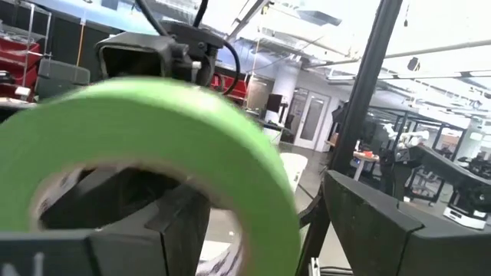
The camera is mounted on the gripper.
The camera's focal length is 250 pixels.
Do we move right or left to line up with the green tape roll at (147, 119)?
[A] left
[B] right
A
